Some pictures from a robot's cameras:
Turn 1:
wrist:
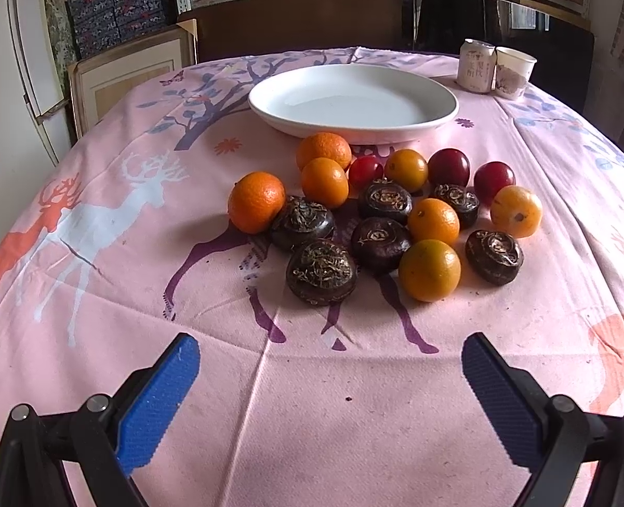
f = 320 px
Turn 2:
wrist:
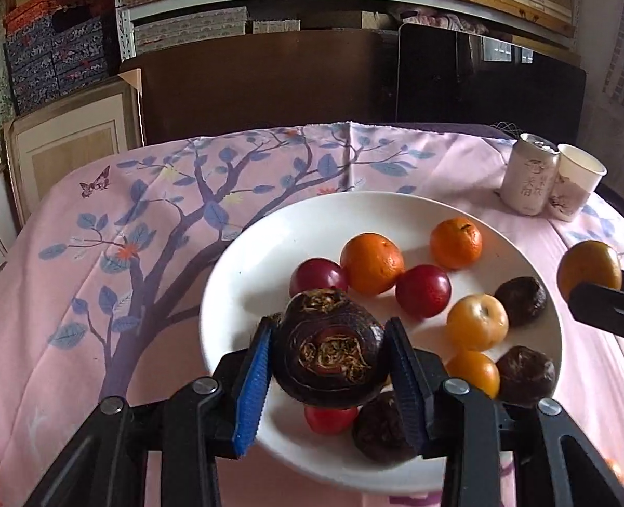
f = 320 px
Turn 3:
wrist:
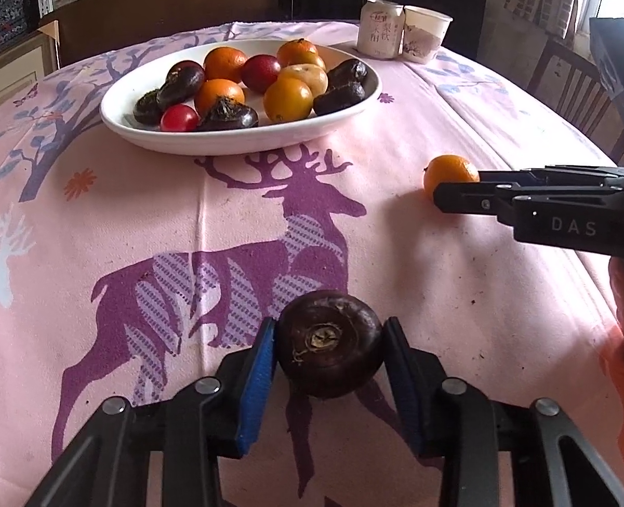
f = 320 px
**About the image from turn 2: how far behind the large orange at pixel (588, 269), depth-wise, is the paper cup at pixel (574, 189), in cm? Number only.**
18.1

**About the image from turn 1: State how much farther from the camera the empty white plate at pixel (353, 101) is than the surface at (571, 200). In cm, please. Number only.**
14.9

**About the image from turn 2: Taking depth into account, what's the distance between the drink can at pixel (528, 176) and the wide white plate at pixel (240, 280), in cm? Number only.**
32.8

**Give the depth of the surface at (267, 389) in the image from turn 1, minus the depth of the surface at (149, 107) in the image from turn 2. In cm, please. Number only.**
-74.0

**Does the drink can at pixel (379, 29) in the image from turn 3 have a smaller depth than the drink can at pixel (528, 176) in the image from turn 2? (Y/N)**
N

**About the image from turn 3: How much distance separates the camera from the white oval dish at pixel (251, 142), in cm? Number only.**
18.3

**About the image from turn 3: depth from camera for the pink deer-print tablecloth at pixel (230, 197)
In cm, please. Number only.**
19.2

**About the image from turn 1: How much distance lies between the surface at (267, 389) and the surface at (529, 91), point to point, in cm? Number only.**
64.0

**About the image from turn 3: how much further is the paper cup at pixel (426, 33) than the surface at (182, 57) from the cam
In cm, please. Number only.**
5.8

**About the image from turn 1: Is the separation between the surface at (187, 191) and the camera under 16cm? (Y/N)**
N

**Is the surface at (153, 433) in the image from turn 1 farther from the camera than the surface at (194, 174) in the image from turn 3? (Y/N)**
N

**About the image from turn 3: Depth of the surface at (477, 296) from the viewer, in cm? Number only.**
15.5

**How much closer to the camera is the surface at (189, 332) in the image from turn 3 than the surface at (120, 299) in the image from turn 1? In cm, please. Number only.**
6.4

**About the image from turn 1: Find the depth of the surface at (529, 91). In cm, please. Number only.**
44.3

